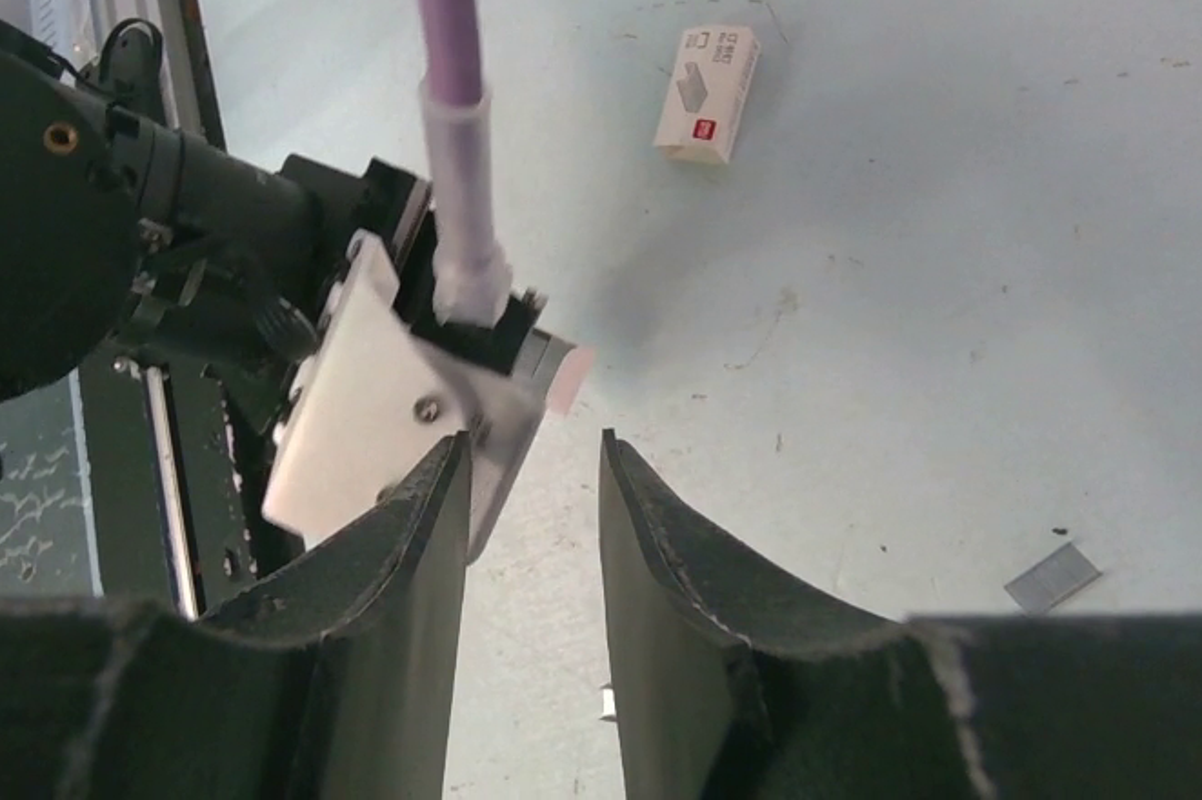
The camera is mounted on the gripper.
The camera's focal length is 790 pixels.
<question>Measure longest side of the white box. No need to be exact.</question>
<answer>2 in</answer>
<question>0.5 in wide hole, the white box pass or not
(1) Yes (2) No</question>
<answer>(2)</answer>
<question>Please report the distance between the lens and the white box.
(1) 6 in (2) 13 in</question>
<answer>(2)</answer>
